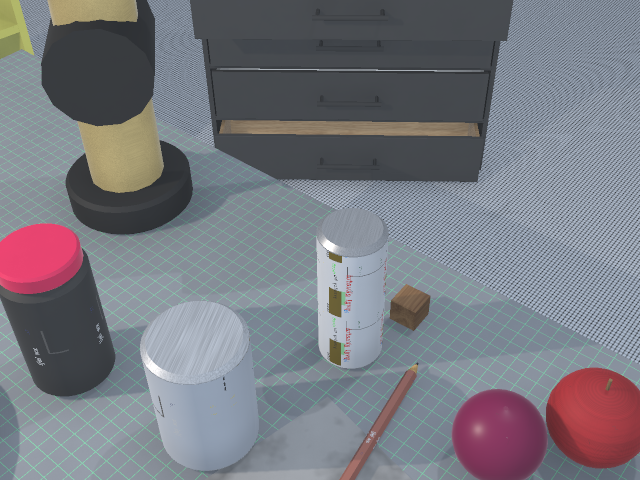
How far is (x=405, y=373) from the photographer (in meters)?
0.649

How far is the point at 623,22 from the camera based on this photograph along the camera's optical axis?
2540mm

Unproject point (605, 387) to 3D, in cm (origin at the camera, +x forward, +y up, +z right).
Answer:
(56.4, -10.3, 19.9)

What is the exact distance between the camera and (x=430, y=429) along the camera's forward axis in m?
0.619

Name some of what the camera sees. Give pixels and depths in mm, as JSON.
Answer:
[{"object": "ball", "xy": [499, 436], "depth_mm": 542}]

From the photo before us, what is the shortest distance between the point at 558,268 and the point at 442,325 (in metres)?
1.107

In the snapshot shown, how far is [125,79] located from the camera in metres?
0.685

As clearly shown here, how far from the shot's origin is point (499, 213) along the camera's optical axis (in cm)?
186.4

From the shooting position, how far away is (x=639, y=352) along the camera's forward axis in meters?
1.554

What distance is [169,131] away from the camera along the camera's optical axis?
0.919m

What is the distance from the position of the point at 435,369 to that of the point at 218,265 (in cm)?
22.7

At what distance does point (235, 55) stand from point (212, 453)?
1337mm

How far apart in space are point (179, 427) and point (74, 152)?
0.440m

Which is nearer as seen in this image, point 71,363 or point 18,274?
point 18,274

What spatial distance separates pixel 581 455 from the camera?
1.851ft

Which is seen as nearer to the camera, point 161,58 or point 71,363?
point 71,363

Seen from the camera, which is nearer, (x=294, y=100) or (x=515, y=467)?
(x=515, y=467)

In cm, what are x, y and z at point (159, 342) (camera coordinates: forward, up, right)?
(54.2, -6.9, -10.8)
